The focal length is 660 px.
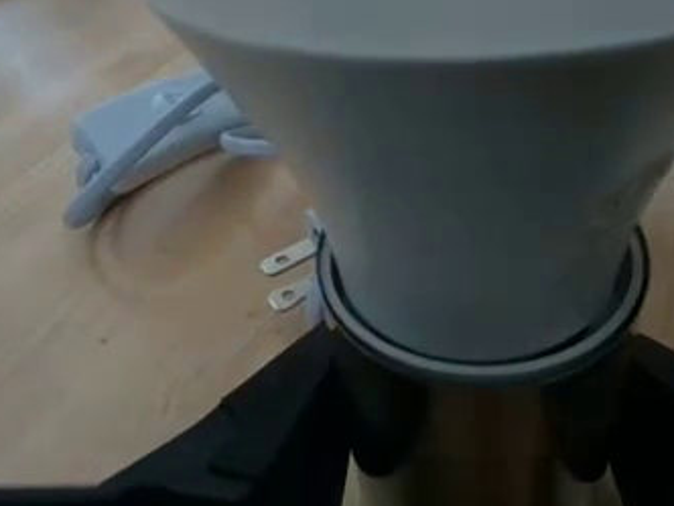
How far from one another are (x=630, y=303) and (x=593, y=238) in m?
0.019

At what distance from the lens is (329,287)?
0.260 ft

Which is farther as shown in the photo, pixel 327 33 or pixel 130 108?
pixel 130 108

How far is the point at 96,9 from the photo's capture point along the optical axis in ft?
1.279

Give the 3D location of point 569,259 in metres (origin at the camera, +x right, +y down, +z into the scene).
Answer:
(0.022, 0.001, 0.059)

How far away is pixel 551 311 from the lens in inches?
2.58

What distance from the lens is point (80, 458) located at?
15.7 cm

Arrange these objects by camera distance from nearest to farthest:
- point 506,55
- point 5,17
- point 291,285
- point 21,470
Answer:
point 506,55 → point 21,470 → point 291,285 → point 5,17

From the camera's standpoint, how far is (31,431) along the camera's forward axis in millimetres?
165

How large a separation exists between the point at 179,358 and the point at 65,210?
0.244 ft

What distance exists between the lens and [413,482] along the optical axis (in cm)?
9.1

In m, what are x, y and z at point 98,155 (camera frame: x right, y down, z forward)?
(-0.075, -0.031, 0.218)

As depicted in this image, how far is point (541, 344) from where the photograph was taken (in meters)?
0.070

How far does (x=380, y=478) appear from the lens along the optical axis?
0.314 ft

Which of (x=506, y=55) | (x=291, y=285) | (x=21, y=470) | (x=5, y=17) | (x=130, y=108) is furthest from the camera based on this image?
(x=5, y=17)

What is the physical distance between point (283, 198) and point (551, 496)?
0.151 metres

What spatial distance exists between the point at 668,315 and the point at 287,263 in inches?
4.22

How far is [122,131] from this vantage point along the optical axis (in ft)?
0.729

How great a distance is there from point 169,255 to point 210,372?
5.2 centimetres

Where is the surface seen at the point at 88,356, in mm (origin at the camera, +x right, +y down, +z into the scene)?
(-65, 27, 182)

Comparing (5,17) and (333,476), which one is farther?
(5,17)

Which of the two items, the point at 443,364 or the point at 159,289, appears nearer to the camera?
the point at 443,364

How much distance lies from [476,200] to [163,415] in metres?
0.130
